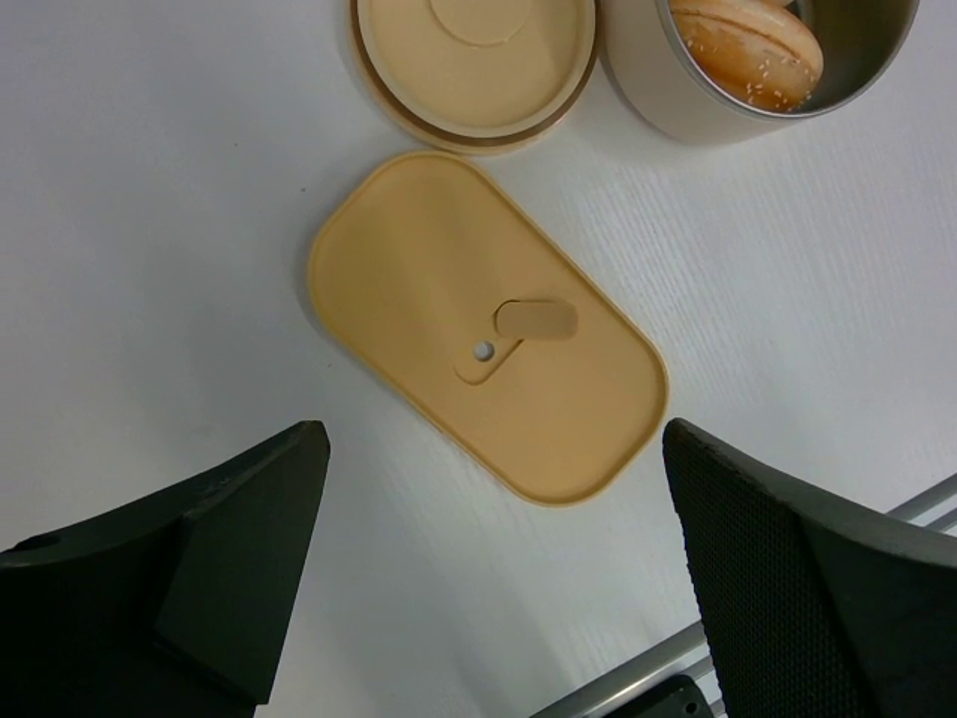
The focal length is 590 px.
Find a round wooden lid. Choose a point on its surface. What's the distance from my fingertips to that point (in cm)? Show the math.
Where the fingertips would meet: at (489, 435), depth ≈ 14.9 cm
Round wooden lid: at (477, 62), depth ≈ 26.2 cm
Forward = object depth - fingertip depth = 26.2 - 14.9 = 11.3 cm
Right of the fingertips ≈ -0.5 cm
Down from the fingertips ≈ -15.4 cm
Total distance = sqrt(forward^2 + right^2 + down^2) = sqrt(11.3^2 + (-0.5)^2 + (-15.4)^2) = 19.1 cm
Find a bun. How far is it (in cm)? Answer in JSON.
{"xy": [745, 51], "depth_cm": 23.2}
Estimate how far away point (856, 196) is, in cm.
31.1
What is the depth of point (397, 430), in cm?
28.5
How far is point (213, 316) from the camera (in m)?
0.26
